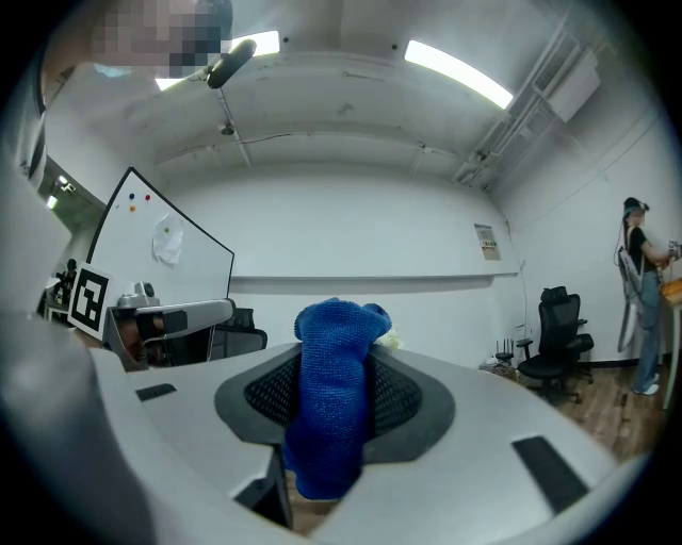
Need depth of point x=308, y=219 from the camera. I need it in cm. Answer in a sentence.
The camera is 170 cm from point x=308, y=219.

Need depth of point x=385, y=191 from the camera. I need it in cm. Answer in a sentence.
The camera is 189 cm from point x=385, y=191.

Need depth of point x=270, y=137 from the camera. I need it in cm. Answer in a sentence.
The camera is 150 cm from point x=270, y=137.

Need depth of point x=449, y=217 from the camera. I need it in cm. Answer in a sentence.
The camera is 184 cm from point x=449, y=217.

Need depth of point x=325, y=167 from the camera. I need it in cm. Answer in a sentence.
The camera is 197 cm from point x=325, y=167.

